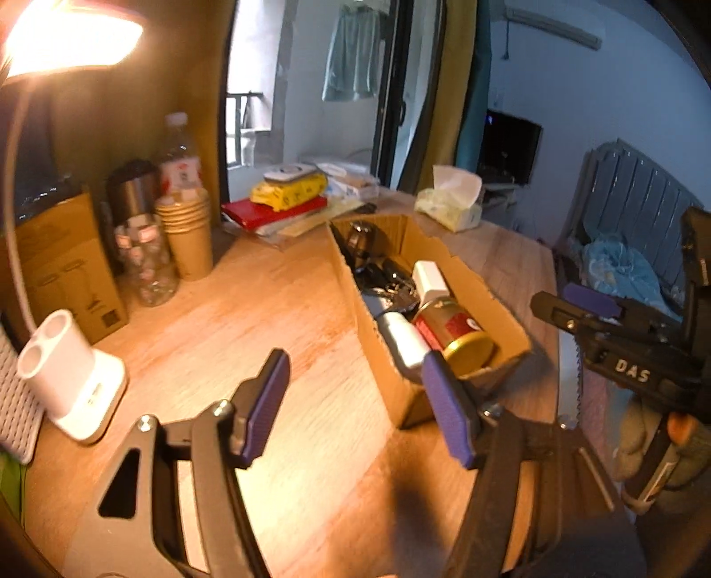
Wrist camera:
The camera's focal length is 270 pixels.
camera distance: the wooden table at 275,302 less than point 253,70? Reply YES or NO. YES
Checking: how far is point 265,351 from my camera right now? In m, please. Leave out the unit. 0.251
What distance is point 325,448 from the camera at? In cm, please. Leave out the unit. 18.0
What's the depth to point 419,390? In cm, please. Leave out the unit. 15.7
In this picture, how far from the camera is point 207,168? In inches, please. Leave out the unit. 14.5
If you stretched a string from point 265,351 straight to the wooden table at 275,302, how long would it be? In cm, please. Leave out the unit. 7.7
